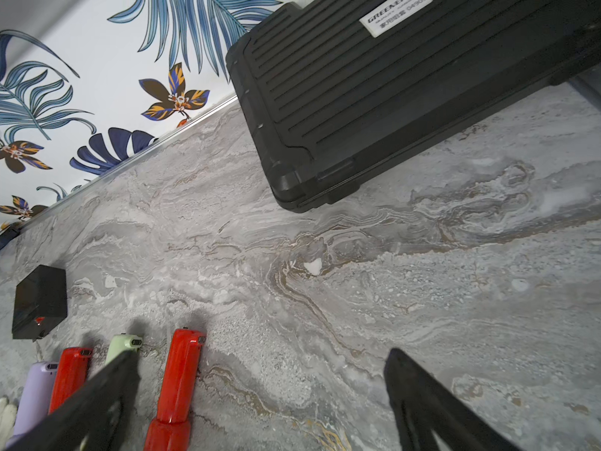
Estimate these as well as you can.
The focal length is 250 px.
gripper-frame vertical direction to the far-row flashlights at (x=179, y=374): down
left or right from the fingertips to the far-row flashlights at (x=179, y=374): left
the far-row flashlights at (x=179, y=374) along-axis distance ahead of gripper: 123 millimeters
